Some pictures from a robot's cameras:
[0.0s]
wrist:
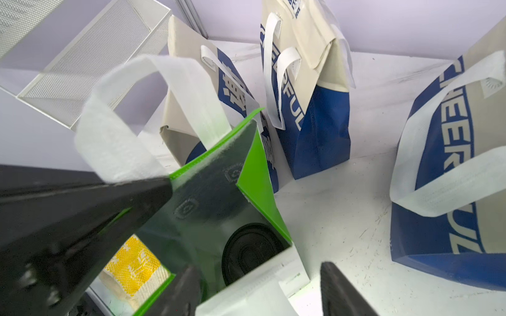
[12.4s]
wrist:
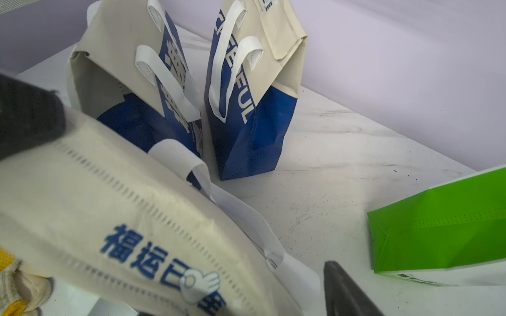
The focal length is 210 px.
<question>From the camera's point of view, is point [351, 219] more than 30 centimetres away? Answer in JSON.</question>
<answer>{"estimate": true}</answer>
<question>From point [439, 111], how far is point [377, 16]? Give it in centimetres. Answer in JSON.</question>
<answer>{"estimate_cm": 25.7}</answer>
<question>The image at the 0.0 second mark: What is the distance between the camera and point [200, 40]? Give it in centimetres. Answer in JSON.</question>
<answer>{"estimate_cm": 31.6}</answer>
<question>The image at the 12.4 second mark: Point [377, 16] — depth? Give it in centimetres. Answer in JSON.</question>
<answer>{"estimate_cm": 41.3}</answer>
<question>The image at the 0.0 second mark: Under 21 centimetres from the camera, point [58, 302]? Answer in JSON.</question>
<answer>{"estimate": true}</answer>
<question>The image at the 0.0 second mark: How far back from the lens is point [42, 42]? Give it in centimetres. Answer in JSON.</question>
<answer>{"estimate_cm": 42.7}</answer>
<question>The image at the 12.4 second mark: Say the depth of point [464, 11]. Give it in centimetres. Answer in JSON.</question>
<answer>{"estimate_cm": 35.4}</answer>
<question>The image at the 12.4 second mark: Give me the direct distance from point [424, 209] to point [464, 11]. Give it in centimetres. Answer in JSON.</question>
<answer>{"estimate_cm": 34.1}</answer>
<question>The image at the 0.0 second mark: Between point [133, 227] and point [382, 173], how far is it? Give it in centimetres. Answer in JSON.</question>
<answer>{"estimate_cm": 39.2}</answer>
